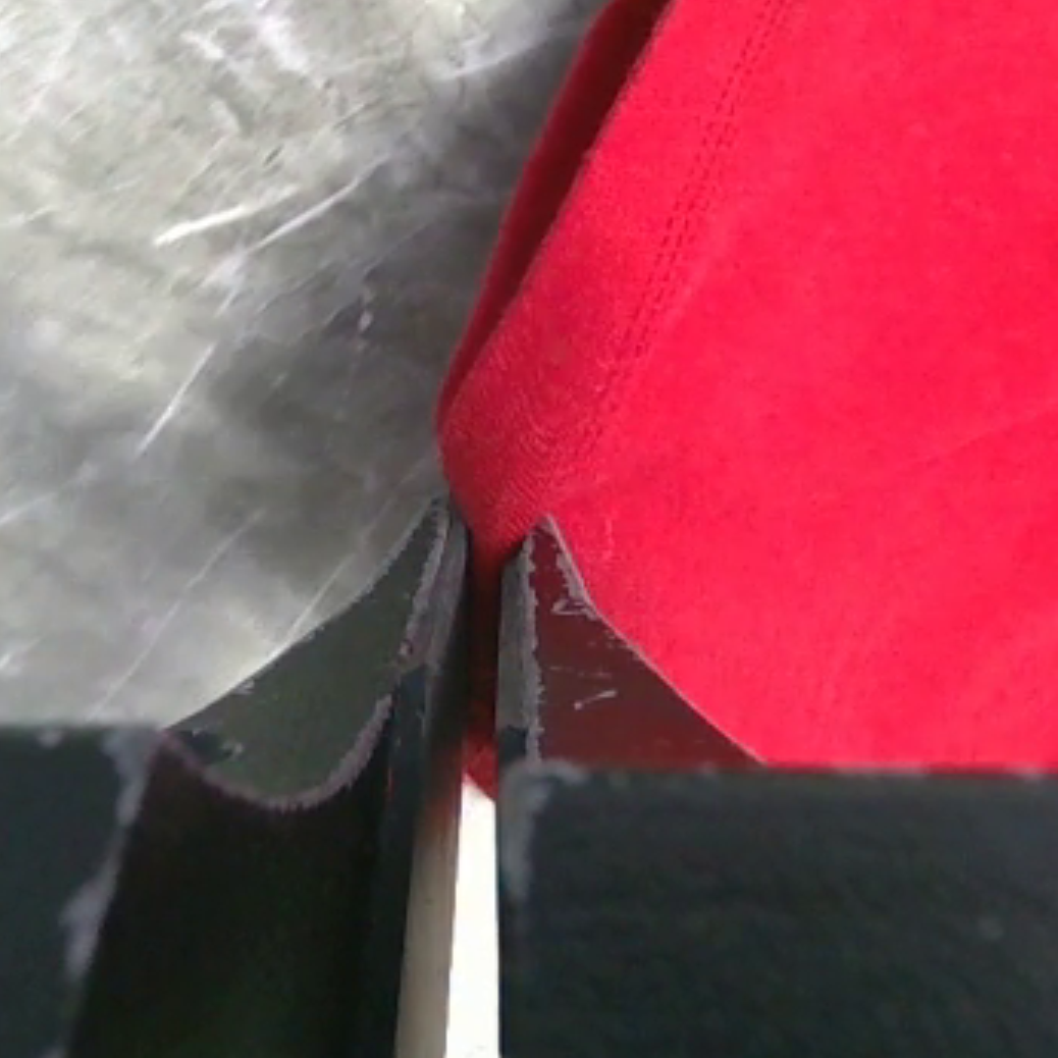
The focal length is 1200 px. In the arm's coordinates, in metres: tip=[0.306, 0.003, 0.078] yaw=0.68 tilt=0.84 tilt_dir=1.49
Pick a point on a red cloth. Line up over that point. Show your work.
Red cloth: at (992, 353)
Going straight down, the gripper lands at: (260, 390)
Offset right in the picture ~ 0.164 m
Offset up in the picture ~ -0.013 m (measured parallel to the ground, though from here the point appears above the landing spot)
Picture right, in the arm's axes = (cos(yaw), sin(yaw)) = (cos(0.68), sin(0.68)) = (0.778, 0.629)
Picture up, in the arm's axes = (-sin(yaw), cos(yaw)) = (-0.629, 0.778)
Move = offset right * picture right + offset up * picture up = 0.164 * (0.778, 0.629) + (-0.013) * (-0.629, 0.778) = (0.136, 0.093) m
Goal = tip + move = (0.306, 0.003) + (0.136, 0.093) = (0.442, 0.096) m
Distance to move = sqrt(0.136**2 + 0.093**2) = 0.165 m
Already lined up (within 0.02 m)? 0.165 >= 0.02, so no
